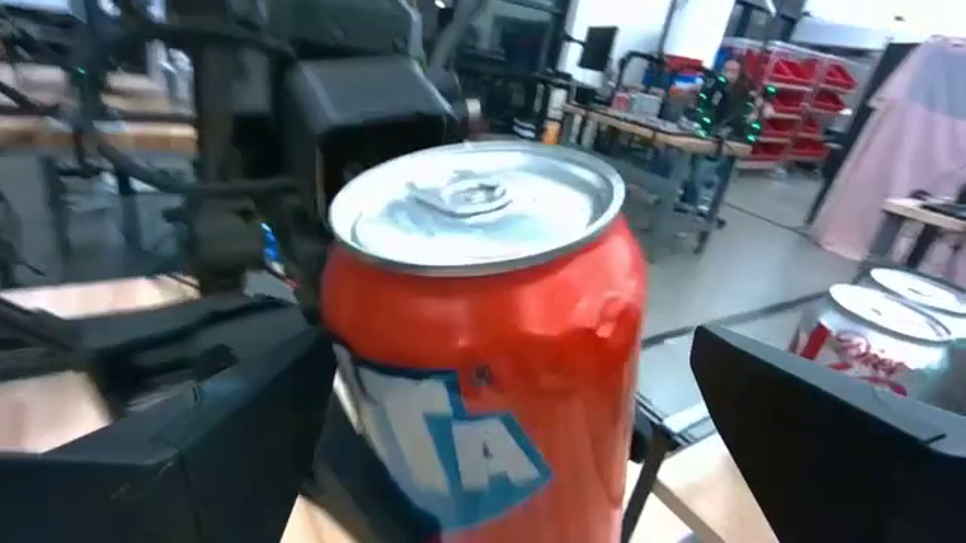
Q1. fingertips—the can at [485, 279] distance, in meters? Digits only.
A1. 0.034

